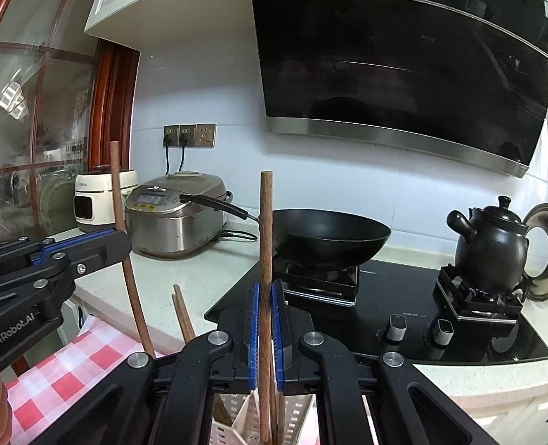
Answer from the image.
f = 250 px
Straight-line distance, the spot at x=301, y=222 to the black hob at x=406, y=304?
347 mm
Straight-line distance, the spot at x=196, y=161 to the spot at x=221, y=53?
461 mm
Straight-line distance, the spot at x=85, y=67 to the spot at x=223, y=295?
1230 mm
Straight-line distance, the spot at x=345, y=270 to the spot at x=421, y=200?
453 mm
